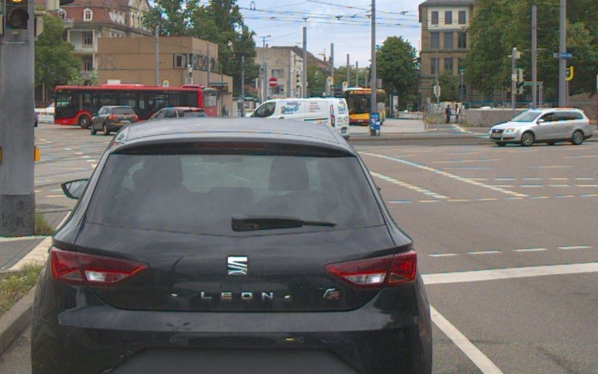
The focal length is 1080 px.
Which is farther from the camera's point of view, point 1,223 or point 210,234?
point 1,223

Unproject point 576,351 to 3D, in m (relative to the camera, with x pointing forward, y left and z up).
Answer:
(7.19, -1.78, -1.00)

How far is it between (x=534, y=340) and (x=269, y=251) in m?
3.79

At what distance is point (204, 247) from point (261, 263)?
24cm

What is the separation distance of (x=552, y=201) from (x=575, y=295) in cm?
1081

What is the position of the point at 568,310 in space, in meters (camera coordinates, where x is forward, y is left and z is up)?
(8.87, -2.14, -0.93)

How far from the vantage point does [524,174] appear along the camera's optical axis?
27447 millimetres

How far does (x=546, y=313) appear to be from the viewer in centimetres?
879

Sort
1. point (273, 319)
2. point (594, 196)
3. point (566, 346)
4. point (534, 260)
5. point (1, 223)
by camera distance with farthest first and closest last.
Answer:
point (594, 196), point (1, 223), point (534, 260), point (566, 346), point (273, 319)

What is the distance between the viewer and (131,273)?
4.22 metres

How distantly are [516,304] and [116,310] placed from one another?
536 cm

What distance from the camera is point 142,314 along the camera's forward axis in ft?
13.7

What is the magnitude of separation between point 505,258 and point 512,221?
4.44 meters

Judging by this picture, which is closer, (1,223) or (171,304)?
(171,304)

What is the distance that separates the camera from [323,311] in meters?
4.26

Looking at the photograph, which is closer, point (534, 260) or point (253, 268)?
point (253, 268)

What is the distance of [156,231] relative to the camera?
431 centimetres

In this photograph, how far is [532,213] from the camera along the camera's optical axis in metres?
17.8

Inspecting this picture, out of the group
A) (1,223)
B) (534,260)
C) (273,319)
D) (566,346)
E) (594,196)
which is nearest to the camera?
(273,319)

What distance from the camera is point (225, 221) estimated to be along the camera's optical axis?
425 cm

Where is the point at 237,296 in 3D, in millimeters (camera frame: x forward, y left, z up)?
(4151, 238, -394)

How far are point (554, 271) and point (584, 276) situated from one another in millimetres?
316

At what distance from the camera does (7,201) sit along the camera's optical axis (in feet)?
41.7
